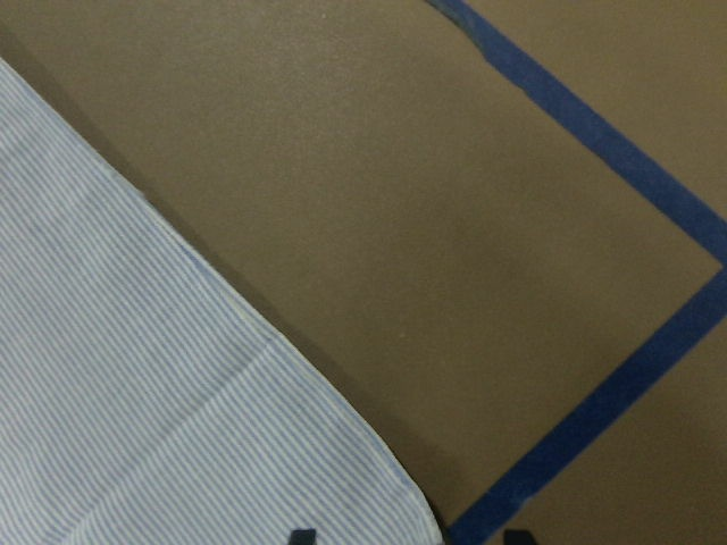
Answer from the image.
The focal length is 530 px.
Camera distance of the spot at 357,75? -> 178 mm
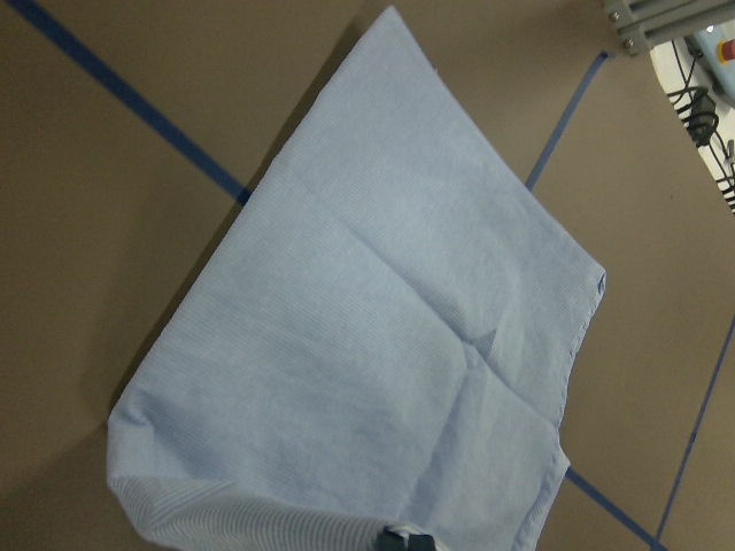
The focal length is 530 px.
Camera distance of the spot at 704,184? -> 644 mm
